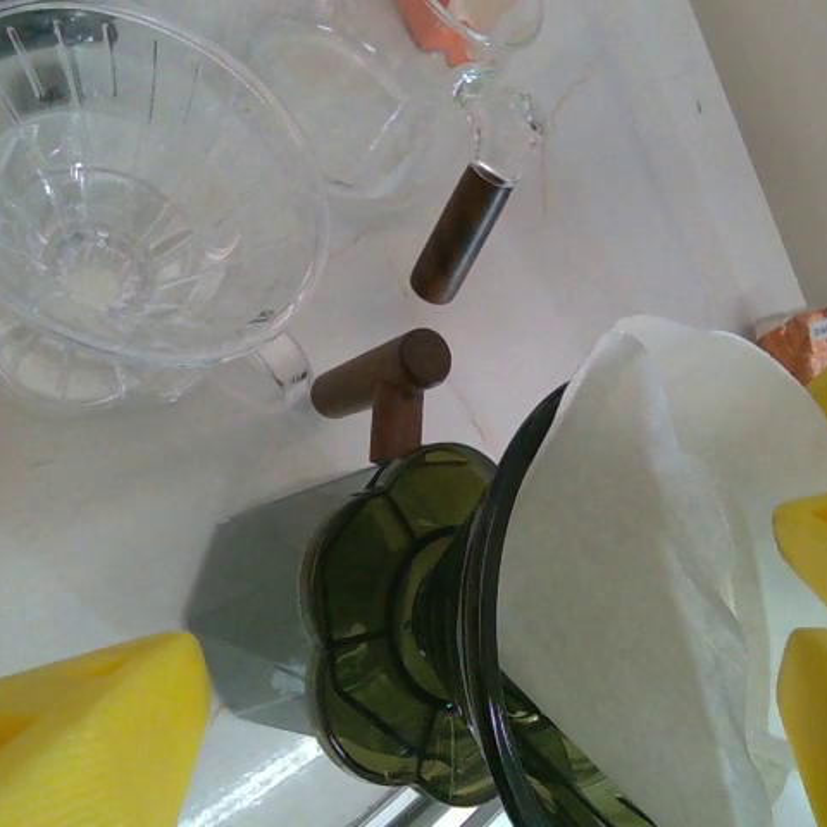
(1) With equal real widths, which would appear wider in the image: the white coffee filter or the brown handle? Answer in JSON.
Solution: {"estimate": "the white coffee filter"}
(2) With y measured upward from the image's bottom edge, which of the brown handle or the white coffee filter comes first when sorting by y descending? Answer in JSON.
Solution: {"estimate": "the brown handle"}
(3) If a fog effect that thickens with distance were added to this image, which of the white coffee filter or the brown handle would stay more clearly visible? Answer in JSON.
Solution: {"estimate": "the white coffee filter"}
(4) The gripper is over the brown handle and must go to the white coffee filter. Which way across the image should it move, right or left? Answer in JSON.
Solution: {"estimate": "right"}
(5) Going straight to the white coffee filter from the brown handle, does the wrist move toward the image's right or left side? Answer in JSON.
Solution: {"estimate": "right"}
